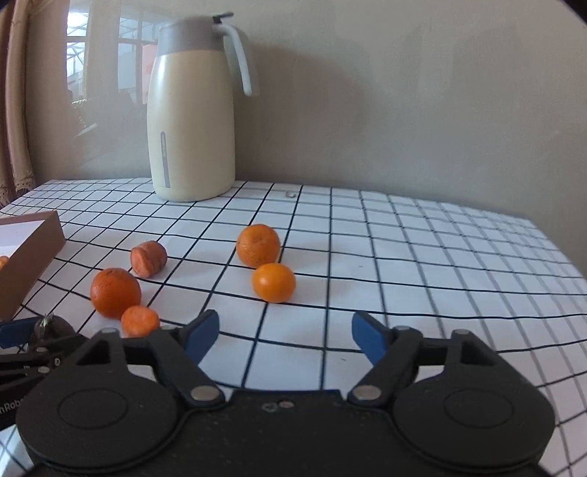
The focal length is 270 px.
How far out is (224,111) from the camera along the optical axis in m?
0.346

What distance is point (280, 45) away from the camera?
36.7 centimetres

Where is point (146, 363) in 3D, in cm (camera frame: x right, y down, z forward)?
(-4.7, 3.9, 7.1)

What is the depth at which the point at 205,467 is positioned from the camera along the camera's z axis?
33mm

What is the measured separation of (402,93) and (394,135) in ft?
0.248

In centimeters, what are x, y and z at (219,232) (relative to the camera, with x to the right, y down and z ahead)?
(-8.5, -0.7, 30.8)

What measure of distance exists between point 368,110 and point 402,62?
0.350 ft

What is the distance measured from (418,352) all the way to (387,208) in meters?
0.339

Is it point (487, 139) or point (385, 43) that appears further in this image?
point (487, 139)

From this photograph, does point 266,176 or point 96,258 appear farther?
point 266,176

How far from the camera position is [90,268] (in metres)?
0.233

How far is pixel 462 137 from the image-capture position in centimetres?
39.3

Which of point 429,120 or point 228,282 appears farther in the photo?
point 429,120

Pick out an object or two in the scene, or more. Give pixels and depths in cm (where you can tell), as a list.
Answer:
- dark fruit (54, 325)
- smooth small orange (273, 282): 20.4 cm
- rougher orange (258, 245): 23.6 cm

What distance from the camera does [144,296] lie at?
0.685 feet

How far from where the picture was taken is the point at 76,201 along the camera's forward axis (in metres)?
0.381

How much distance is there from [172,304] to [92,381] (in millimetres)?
165

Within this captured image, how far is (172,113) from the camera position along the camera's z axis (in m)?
0.313
